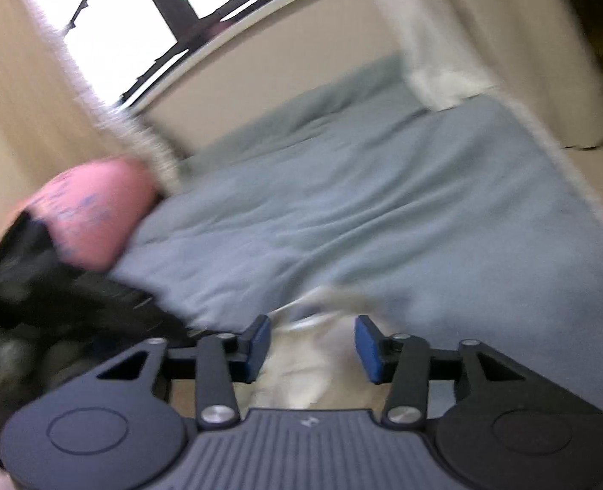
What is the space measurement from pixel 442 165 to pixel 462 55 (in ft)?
0.799

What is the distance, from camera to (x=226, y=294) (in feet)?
1.293

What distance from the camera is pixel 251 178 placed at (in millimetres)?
617

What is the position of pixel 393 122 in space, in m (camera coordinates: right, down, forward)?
(0.139, -0.188, 0.443)

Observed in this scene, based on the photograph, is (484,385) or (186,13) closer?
(484,385)

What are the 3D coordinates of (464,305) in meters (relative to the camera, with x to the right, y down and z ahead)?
(0.120, 0.044, 0.208)

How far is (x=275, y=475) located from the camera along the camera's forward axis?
0.039 m

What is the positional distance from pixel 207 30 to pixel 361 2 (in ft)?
1.524

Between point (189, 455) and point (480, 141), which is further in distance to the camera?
point (480, 141)

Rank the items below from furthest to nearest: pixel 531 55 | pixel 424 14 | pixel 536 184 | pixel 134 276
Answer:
pixel 134 276 > pixel 424 14 > pixel 531 55 > pixel 536 184

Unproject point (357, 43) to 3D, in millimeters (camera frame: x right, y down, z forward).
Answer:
(122, -456, 602)

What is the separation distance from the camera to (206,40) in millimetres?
770

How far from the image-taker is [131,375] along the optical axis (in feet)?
0.236

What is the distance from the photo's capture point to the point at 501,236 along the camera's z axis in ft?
0.758

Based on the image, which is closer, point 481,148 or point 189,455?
point 189,455

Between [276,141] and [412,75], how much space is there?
0.399 metres

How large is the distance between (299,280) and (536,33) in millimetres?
444

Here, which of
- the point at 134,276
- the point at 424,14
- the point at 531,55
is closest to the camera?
the point at 531,55

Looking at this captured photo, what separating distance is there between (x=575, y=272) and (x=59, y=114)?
4.656 ft

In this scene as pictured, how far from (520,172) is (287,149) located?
49.9 cm

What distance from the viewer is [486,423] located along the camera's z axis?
46 mm

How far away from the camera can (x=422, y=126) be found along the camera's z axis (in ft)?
1.363

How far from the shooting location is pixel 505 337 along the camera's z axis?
167 mm
